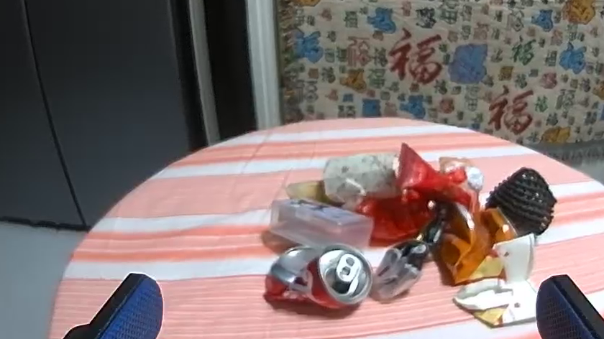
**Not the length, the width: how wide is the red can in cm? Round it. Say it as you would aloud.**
Five centimetres

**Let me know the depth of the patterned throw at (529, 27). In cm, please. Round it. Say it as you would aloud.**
Ninety centimetres

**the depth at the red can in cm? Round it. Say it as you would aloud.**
Thirty-five centimetres

